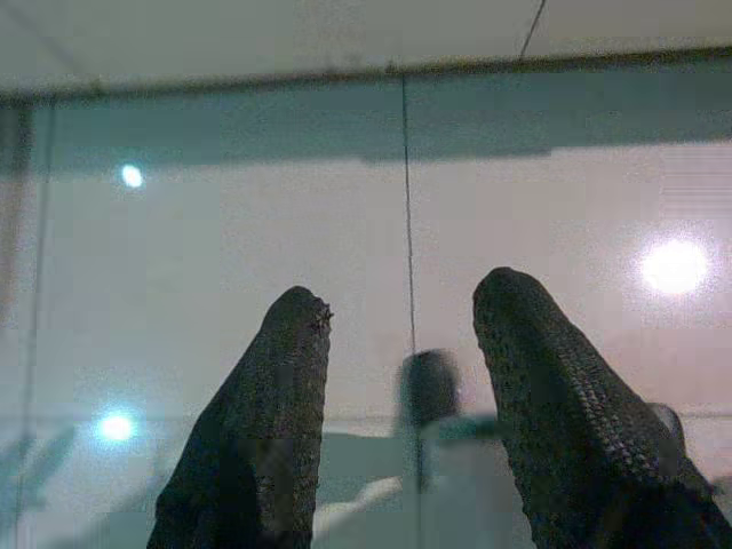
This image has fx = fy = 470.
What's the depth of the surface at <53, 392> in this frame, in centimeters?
66.1cm
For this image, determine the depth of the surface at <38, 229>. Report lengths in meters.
0.700m
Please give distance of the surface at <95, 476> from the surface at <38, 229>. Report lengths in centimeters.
37.4cm
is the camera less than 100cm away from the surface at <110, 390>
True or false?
True
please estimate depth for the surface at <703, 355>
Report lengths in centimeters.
59.8cm
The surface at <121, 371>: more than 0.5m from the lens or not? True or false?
True
